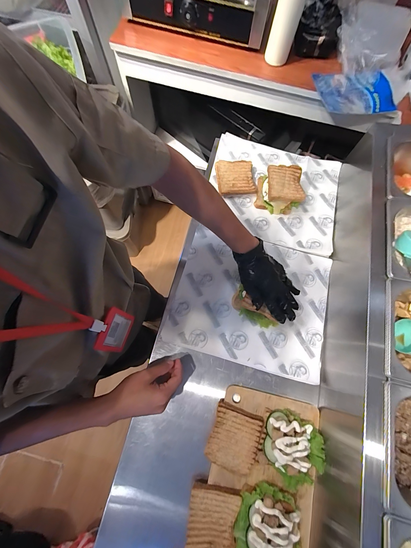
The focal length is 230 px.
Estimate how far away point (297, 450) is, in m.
0.411
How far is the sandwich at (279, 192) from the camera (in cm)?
60.7
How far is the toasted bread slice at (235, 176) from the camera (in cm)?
63.5
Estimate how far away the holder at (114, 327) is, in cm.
40.1
